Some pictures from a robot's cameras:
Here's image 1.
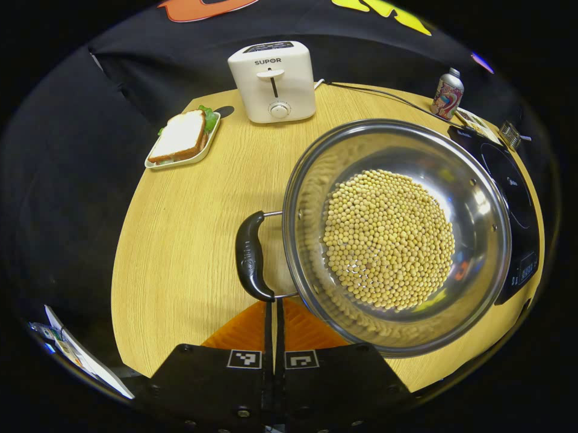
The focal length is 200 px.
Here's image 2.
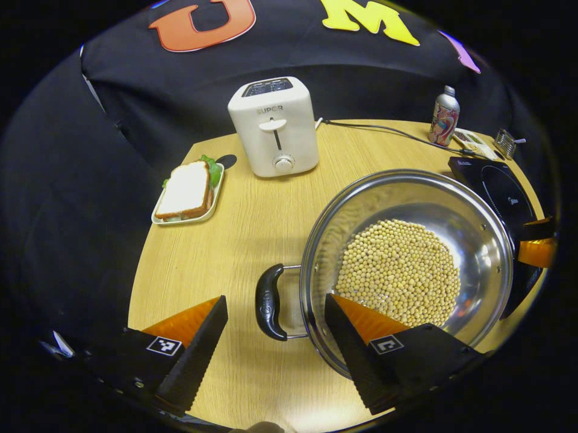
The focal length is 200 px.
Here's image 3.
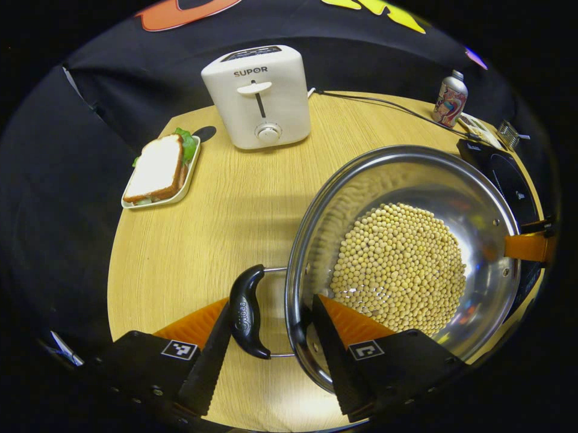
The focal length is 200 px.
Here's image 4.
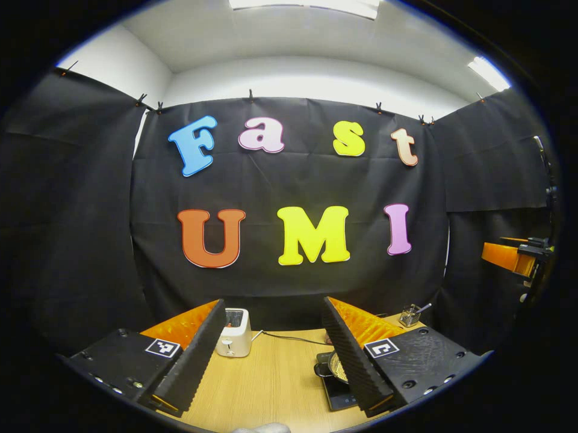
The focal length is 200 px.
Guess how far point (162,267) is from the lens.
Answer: 62.7cm.
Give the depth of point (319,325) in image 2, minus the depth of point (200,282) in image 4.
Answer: -51.4cm.
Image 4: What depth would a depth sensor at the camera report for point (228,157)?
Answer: 68.4cm.
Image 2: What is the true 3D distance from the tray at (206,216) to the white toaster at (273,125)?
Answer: 18.8cm.
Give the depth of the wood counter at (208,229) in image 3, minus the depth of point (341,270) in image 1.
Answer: 3.6cm.
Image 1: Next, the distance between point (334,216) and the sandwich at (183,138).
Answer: 28.6cm.
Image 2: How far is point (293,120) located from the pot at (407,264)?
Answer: 26.8cm.
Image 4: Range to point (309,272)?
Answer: 71.6cm.
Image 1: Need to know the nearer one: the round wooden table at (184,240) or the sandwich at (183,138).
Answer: The round wooden table.
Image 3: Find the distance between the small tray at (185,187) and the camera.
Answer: 24.1cm.
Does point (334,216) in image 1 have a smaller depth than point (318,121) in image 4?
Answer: Yep.
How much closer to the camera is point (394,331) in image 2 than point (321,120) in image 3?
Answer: 22.9cm.
